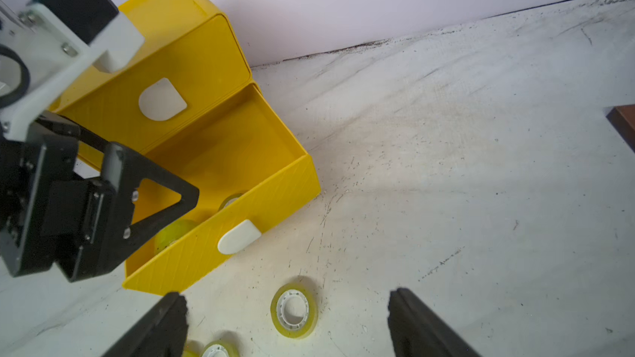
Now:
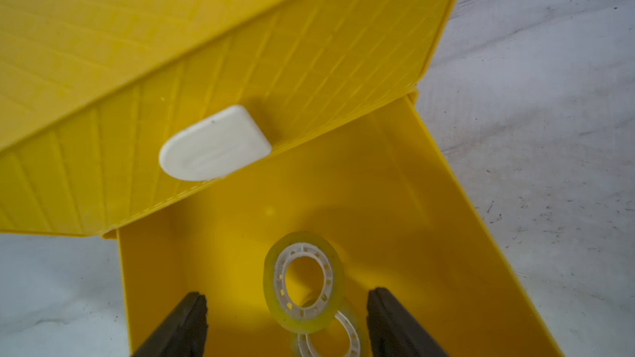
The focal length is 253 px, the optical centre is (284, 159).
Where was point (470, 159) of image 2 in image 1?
[339, 139]
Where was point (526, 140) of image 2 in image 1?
[368, 121]
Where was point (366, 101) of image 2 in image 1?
[229, 85]
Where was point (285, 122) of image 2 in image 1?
[193, 95]
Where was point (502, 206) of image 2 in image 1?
[359, 158]
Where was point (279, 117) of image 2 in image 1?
[189, 91]
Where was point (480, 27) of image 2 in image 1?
[339, 73]
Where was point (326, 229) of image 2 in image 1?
[239, 172]
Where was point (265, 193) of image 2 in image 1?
[206, 165]
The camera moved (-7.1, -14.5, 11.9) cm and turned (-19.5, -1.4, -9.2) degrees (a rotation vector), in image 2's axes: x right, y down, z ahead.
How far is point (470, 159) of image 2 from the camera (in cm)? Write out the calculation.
Match in image 1: (339, 139)
Lens distortion: small
With the camera's turn undone = (339, 139) rotated by (19.5, 1.4, 9.2) degrees = (361, 57)
Disparity in x = 361 − 470 = -109 px
Pixels from centre = 361 − 284 = 77 px
Depth = (focal length × move right − pixels from centre × move ahead) / disparity = (253 × (-7.1) − 77 × 11.9) / (-109) = (-1796.3 − 916.3) / (-109) = -2712.6 / (-109) = 24.9 cm
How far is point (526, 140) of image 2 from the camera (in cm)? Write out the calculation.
Match in image 1: (368, 121)
Lens distortion: small
With the camera's turn undone = (368, 121) rotated by (19.5, 1.4, 9.2) degrees = (398, 41)
Disparity in x = 398 − 526 = -128 px
Pixels from centre = 398 − 284 = 114 px
Depth = (focal length × move right − pixels from centre × move ahead) / disparity = (253 × (-7.1) − 114 × 11.9) / (-128) = (-1796.3 − 1356.6) / (-128) = -3152.9 / (-128) = 24.6 cm
